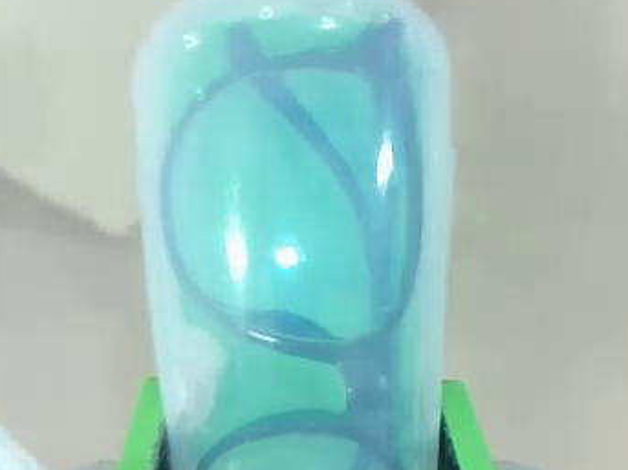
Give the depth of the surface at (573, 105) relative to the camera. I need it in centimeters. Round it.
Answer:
It's 33 centimeters away.
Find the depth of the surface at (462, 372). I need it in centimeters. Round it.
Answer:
I'd say 37 centimeters.
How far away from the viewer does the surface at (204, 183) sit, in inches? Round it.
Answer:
Estimated at 5 inches.
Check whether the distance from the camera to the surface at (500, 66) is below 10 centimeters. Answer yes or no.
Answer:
No.
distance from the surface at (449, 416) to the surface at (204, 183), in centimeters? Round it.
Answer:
Around 7 centimeters.
